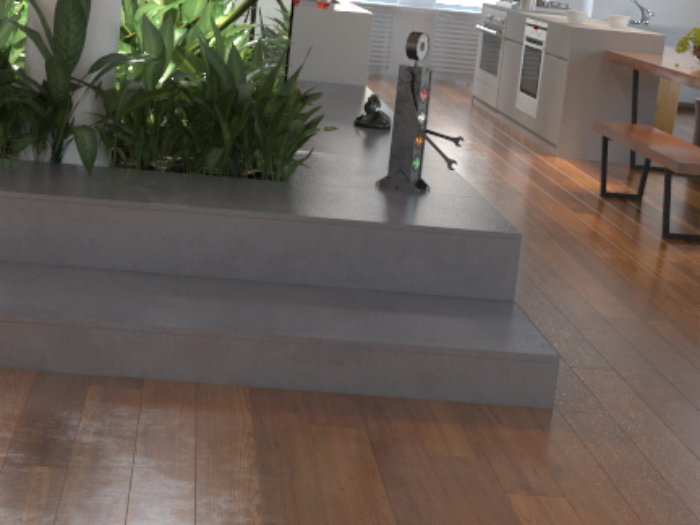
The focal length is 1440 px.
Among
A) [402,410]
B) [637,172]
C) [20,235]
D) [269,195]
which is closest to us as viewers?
[402,410]

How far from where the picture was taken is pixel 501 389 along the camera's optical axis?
13.2ft

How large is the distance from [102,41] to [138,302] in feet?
4.10

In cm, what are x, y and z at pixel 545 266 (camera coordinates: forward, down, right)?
(590, 1, 79)

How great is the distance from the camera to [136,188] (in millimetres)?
4627

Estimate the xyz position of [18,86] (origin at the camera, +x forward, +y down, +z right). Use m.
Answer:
(4.87, -0.60, -1.14)

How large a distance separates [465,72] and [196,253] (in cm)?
967

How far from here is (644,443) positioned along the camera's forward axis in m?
3.85

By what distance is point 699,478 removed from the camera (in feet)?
11.9

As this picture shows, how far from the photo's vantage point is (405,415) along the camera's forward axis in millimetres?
3855

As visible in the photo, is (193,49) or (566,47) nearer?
(193,49)

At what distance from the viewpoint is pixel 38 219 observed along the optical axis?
438 centimetres

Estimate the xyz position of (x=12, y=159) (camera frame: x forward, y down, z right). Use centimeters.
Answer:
(492, -36, -117)

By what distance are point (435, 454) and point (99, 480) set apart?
863mm

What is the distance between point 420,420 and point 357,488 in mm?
554

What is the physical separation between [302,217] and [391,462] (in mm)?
1176

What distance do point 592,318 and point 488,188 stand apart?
264cm

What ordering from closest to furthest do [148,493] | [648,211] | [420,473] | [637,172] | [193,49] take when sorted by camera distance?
1. [148,493]
2. [420,473]
3. [193,49]
4. [648,211]
5. [637,172]

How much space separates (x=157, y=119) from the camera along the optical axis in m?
4.94

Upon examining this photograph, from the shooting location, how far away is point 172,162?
5035 millimetres

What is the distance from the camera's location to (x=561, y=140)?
9175 mm

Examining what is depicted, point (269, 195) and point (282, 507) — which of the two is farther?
point (269, 195)

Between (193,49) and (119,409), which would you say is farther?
(193,49)
